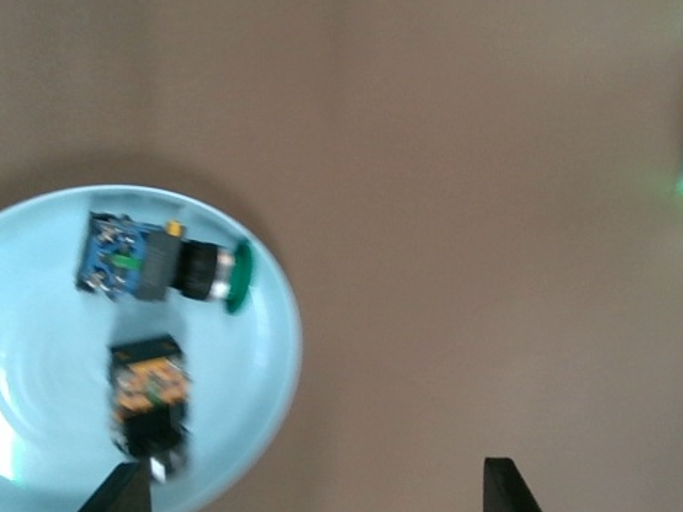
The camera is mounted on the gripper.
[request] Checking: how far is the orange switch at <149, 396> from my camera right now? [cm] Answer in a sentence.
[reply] The distance from the camera to the orange switch at <149, 396> is 27.8 centimetres.
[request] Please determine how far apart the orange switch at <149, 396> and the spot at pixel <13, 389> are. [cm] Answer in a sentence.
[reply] The distance separating the orange switch at <149, 396> and the spot at pixel <13, 389> is roughly 6.4 centimetres.
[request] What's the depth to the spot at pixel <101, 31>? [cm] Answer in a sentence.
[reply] The spot at pixel <101, 31> appears at a camera distance of 25.5 centimetres.
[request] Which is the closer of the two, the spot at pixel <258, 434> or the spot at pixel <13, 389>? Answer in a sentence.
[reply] Of the spot at pixel <258, 434> and the spot at pixel <13, 389>, the one in front from the camera's view is the spot at pixel <13, 389>.
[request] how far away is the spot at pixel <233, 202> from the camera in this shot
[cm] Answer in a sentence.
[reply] The z-distance from the camera to the spot at pixel <233, 202> is 30.4 centimetres.
